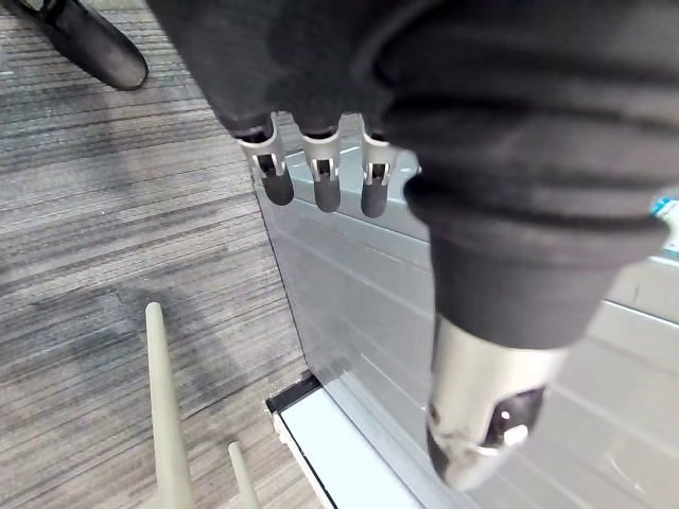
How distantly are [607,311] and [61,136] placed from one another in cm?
60.7

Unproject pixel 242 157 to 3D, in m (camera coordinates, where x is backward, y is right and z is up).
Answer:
(-0.558, -0.183, 0.183)

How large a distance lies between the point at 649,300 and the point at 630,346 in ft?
0.07

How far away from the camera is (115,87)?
17.36 inches

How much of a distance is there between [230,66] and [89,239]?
548 mm

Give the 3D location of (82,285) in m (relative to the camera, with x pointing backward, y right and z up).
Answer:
(-0.488, -0.402, -0.035)

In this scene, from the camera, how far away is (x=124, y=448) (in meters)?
0.59

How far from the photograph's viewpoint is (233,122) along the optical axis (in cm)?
9.0

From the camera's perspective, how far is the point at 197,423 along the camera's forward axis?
26.11 inches

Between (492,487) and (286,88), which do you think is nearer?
(286,88)

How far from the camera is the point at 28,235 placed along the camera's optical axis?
44.0cm

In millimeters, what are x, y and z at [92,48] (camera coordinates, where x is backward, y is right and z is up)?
(-401, -320, 269)

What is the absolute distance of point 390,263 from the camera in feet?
0.91

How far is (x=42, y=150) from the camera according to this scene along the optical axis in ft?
1.40

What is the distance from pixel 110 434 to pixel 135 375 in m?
0.12

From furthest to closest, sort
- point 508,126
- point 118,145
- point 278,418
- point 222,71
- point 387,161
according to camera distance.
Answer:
point 278,418 → point 118,145 → point 387,161 → point 222,71 → point 508,126

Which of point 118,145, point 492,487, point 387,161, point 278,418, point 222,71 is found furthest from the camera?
point 278,418

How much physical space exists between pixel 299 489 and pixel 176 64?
1039mm

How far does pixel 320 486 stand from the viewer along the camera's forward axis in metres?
0.58

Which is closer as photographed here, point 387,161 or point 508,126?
point 508,126

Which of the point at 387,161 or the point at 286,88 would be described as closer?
the point at 286,88

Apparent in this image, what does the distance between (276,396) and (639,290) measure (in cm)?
75.5

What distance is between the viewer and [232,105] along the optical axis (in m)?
0.07
